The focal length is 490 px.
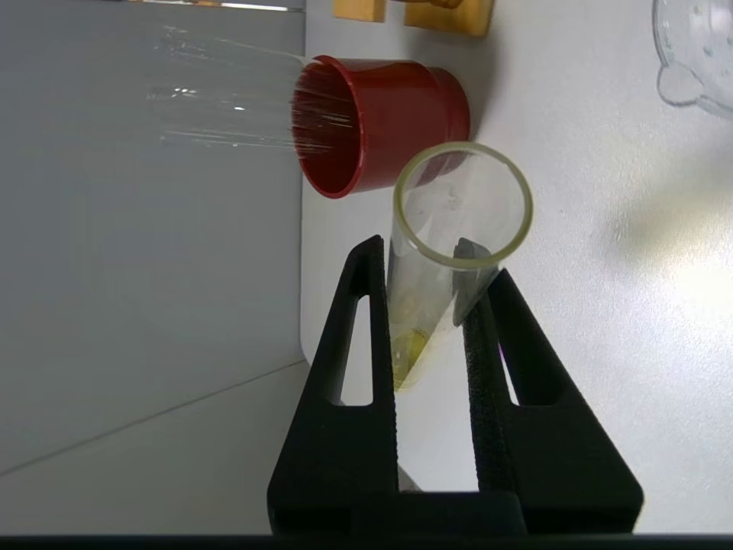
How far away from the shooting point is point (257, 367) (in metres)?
0.61

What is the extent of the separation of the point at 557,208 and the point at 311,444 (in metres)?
0.24

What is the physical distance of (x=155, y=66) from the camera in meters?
0.39

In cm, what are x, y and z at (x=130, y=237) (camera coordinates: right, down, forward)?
(-21.2, -3.3, 44.8)

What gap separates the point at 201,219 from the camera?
47.8cm

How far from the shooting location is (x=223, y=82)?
0.43 meters

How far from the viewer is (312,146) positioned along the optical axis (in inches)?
12.80

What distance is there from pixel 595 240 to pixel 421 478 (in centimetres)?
30.2

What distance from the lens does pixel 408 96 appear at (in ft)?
0.92

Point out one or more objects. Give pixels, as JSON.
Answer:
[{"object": "held tube", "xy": [426, 280]}]

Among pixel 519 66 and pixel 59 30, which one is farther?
pixel 59 30

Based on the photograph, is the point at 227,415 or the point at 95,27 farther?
the point at 227,415

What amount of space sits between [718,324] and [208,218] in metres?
0.42

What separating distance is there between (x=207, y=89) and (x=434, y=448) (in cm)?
37.0

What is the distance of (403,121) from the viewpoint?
0.913 ft

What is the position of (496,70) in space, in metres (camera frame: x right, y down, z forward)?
(0.078, -0.121, 0.289)

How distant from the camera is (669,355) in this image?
9.61 inches

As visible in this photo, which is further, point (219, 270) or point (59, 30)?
point (219, 270)
